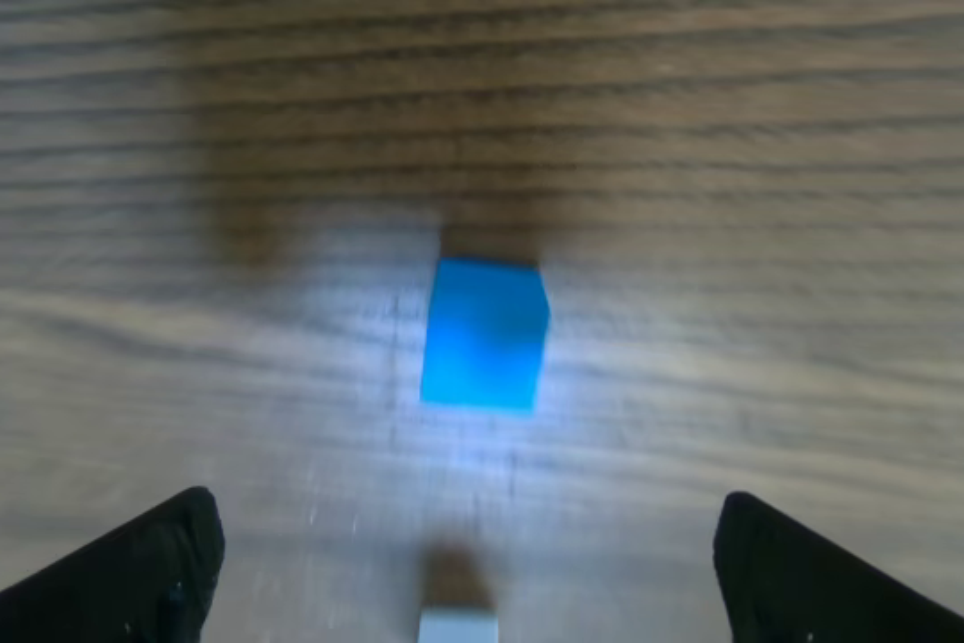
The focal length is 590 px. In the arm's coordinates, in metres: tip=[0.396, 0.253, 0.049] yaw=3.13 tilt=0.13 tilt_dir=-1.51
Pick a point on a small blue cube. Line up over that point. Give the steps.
Small blue cube: at (488, 329)
Where the gripper would land: (471, 407)
Gap right in the picture ≈ 0.003 m
Gap up in the picture ≈ 0.018 m
Picture right, in the arm's axes = (cos(yaw), sin(yaw)) = (cos(3.13), sin(3.13)) = (-1.000, 0.012)
Picture up, in the arm's axes = (-sin(yaw), cos(yaw)) = (-0.012, -1.000)
Move = gap right × picture right + gap up × picture up = 0.003 × (-1.000, 0.012) + 0.018 × (-0.012, -1.000) = (-0.003, -0.018) m
Goal = tip + move = (0.396, 0.253) + (-0.003, -0.018) = (0.393, 0.235) m
Distance to move = √((-0.003)² + (-0.018)²) = 0.018 m
Lined up before the move (within 0.02 m)? 0.018 < 0.02, so yes
